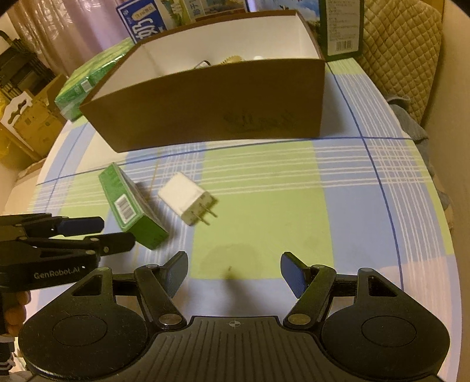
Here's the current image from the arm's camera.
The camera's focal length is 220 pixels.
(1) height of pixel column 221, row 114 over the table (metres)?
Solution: about 0.049 m
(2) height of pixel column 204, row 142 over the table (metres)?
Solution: about 0.000 m
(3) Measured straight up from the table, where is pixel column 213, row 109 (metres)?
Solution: about 0.059 m
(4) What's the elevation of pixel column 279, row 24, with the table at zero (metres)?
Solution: about 0.089 m
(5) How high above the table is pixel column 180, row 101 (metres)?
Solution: about 0.078 m
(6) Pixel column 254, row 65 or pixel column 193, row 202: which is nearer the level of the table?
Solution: pixel column 193, row 202
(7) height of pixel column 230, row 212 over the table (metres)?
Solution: about 0.000 m
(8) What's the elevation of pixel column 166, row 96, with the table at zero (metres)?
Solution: about 0.091 m
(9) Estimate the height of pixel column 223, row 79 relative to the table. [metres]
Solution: about 0.100 m
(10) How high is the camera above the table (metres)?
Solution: about 0.216 m
